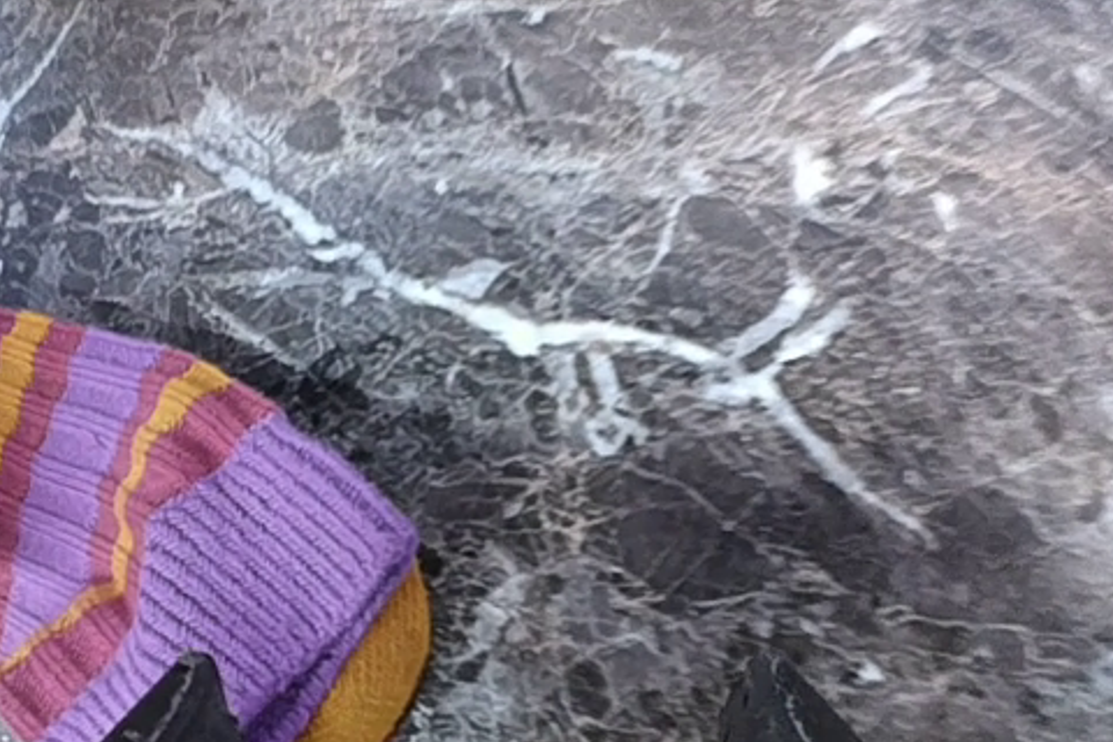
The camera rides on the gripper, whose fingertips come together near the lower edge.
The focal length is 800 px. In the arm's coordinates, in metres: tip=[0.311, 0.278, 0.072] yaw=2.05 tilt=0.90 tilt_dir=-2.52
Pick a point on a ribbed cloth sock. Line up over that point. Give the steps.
Ribbed cloth sock: at (131, 515)
Spot straight below the gripper: (544, 684)
Offset right in the image ≈ -0.074 m
Offset up in the image ≈ 0.029 m
Image right, in the arm's axes = (cos(yaw), sin(yaw)) = (cos(2.05), sin(2.05)) = (-0.461, 0.887)
Image up, in the arm's axes = (-sin(yaw), cos(yaw)) = (-0.887, -0.461)
Move = offset right × image right + offset up × image up = -0.074 × (-0.461, 0.887) + 0.029 × (-0.887, -0.461) = (0.008, -0.079) m
Target = tip + move = (0.311, 0.278) + (0.008, -0.079) = (0.319, 0.199) m
Distance to move = √(0.008² + (-0.079)²) = 0.079 m
Lined up to begin with (within 0.02 m)? 0.079 ≥ 0.02, so no
